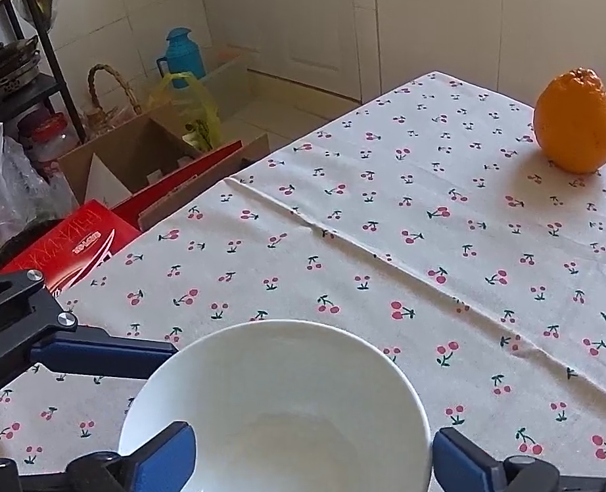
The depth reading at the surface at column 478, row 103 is 1.6 feet.
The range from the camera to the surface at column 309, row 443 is 0.6 feet.
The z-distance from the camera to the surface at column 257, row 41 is 5.6 feet.
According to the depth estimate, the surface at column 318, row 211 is 1.3 feet from the camera.
